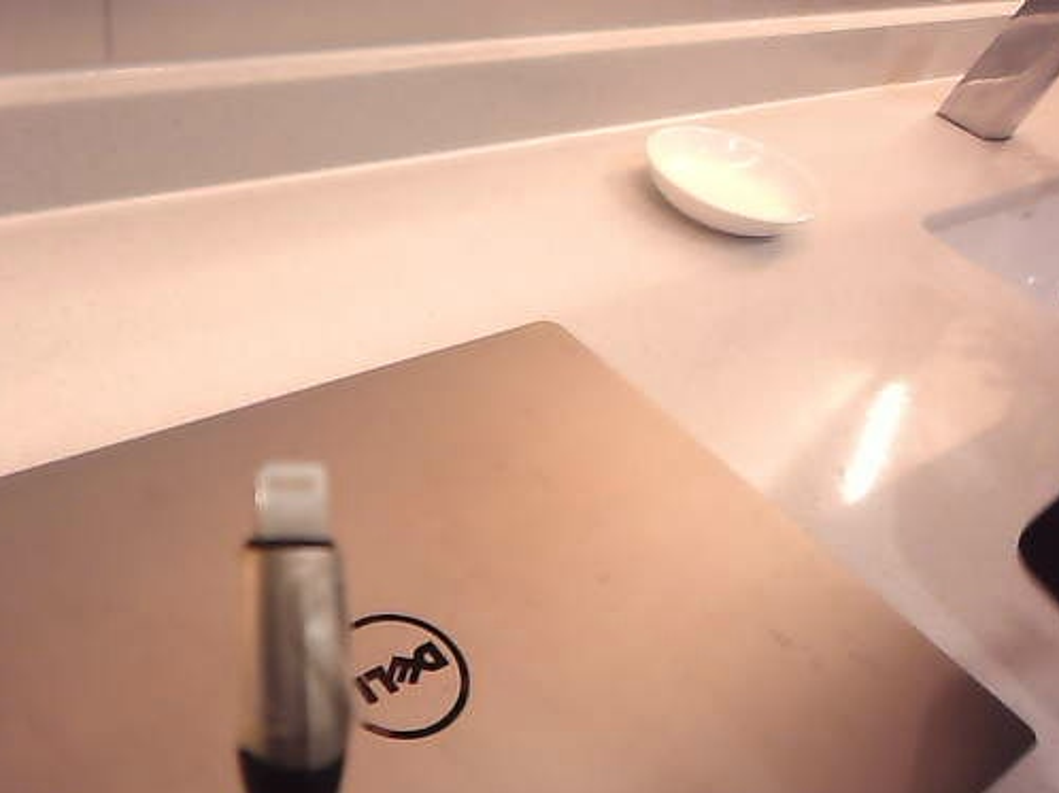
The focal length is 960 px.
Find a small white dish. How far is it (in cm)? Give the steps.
Pixel: (736, 186)
Endpoints: (646, 154), (814, 210)
Apparent size = sqrt((814 - 646)^2 + (210 - 154)^2) = 177 px
True size ≈ 9.8 cm
Depth = focal length * true size / apparent size = 960 * 9.8 / 177 = 53.2 cm
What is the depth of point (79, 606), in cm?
25.8
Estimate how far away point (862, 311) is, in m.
0.50
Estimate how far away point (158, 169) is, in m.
0.43
